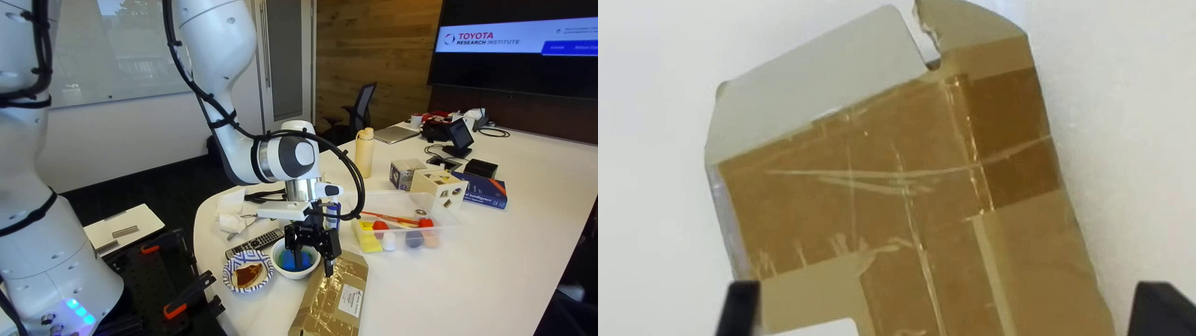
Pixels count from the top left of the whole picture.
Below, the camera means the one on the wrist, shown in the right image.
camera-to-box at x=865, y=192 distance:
25.7cm.
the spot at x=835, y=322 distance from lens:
25.8cm.
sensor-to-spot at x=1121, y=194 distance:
29.7cm.
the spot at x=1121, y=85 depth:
30.0cm.
